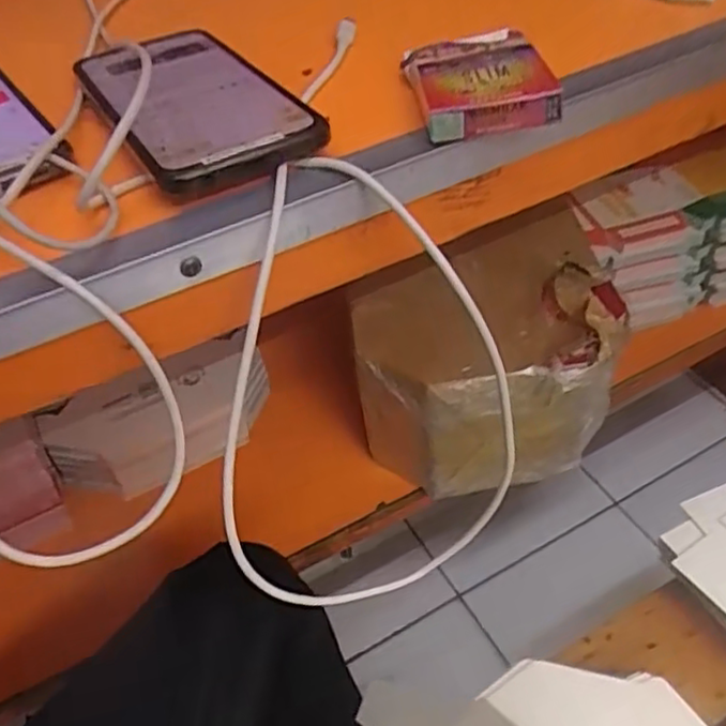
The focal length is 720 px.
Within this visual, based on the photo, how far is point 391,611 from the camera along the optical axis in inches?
41.17

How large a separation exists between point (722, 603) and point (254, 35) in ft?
2.086

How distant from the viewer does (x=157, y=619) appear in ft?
1.634

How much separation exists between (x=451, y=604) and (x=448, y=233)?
0.834 meters

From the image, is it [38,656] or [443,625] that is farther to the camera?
[443,625]

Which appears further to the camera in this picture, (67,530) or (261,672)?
(67,530)

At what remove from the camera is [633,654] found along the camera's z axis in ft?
1.770

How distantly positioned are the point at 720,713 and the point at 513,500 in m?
0.674

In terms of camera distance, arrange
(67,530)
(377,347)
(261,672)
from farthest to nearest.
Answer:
1. (67,530)
2. (377,347)
3. (261,672)

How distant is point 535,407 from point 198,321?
0.491 m

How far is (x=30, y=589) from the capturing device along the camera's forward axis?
2.751ft

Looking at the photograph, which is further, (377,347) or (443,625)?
(443,625)

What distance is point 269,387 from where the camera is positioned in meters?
0.959

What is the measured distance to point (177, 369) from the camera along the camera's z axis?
2.973ft

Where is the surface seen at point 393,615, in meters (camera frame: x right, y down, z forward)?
(0.044, 0.365, 1.045)

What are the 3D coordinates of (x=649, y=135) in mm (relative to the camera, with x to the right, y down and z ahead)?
(153, -121, 385)

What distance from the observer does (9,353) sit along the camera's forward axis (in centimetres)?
28.6

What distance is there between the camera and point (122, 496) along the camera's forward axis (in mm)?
924

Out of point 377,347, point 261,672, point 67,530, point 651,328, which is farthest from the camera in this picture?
point 651,328

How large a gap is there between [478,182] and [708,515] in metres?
0.373

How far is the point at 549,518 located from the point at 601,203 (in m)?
0.498

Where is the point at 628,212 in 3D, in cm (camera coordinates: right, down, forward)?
(37.8, -21.5, 103.1)

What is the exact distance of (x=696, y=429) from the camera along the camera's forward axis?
1244 millimetres
